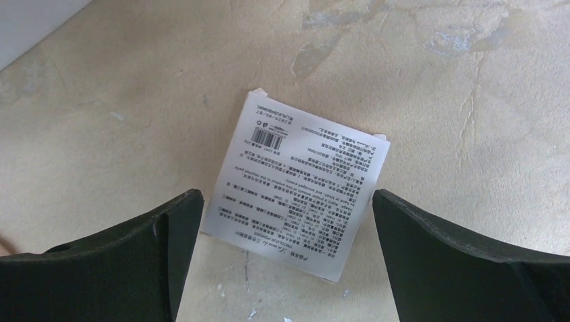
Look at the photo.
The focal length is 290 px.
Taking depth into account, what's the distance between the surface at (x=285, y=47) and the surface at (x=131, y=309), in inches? 5.5
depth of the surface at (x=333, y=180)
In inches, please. 6.0
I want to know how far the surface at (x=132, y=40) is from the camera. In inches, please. 6.6
